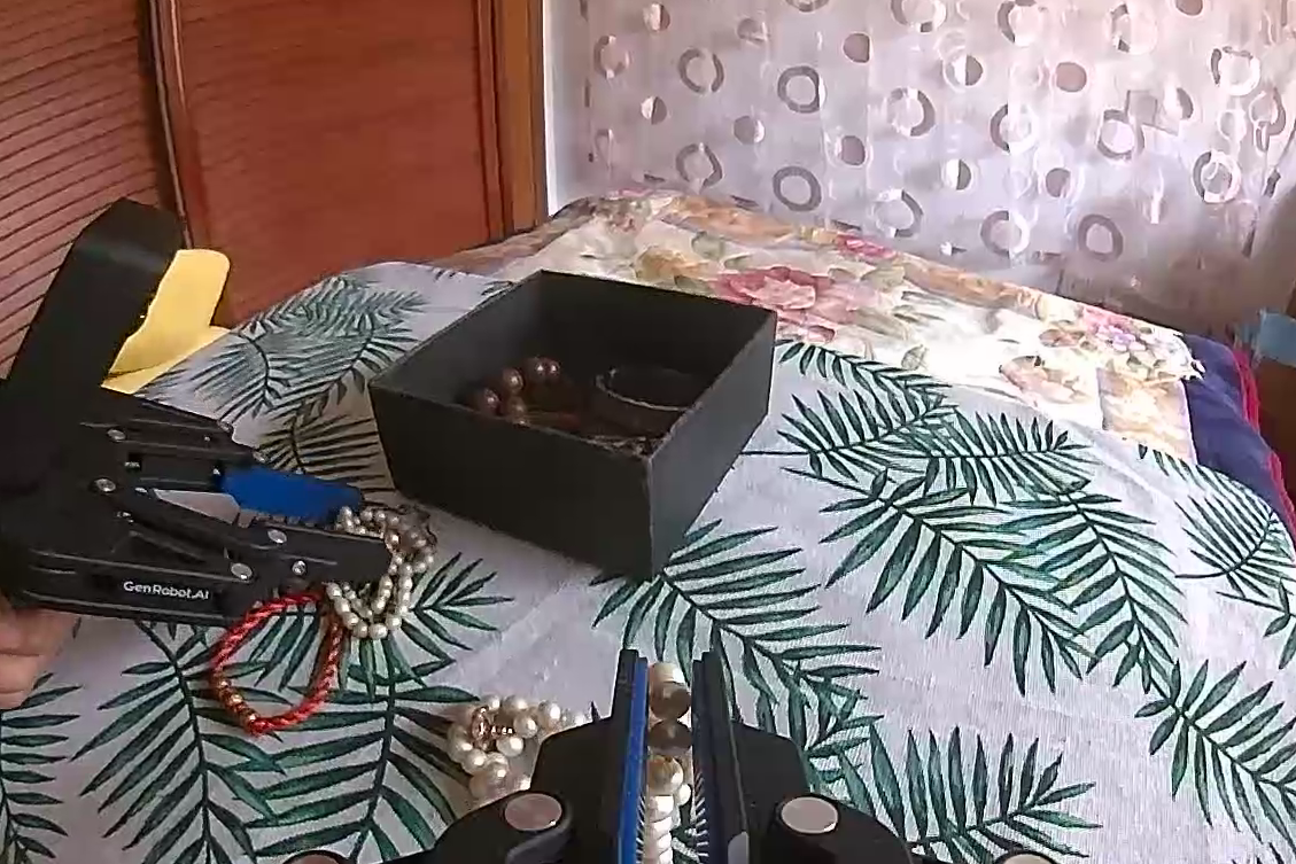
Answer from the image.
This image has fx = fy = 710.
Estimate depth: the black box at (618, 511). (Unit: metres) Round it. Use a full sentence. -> The black box at (618, 511) lies at roughly 0.24 m from the camera.
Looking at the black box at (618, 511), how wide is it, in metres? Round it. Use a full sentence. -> The black box at (618, 511) measures 0.15 m across.
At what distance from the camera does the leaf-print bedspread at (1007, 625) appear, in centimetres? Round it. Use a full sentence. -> Along the camera's viewing axis, the leaf-print bedspread at (1007, 625) is 23 cm out.
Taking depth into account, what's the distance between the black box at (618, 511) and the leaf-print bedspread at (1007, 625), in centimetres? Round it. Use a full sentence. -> The leaf-print bedspread at (1007, 625) lies at a distance from the black box at (618, 511) of about 15 cm.
